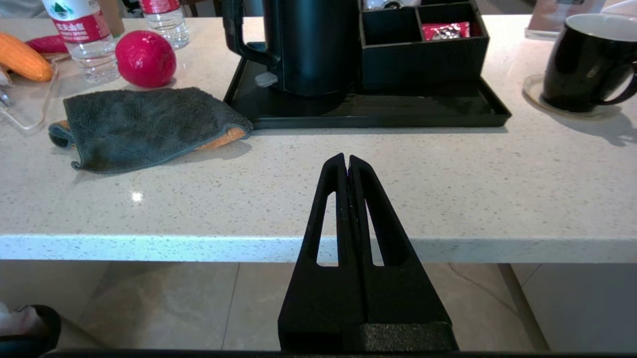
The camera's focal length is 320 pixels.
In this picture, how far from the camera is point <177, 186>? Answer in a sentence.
The camera depth at point <177, 186> is 34.5 centimetres.
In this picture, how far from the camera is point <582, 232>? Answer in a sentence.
The camera depth at point <582, 232> is 28.8 centimetres.
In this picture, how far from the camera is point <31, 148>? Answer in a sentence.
The camera depth at point <31, 148> is 39.4 centimetres.
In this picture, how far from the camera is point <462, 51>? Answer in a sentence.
The camera depth at point <462, 51> is 43.3 centimetres.
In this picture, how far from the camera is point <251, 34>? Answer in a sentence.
The camera depth at point <251, 34> is 65.0 centimetres.
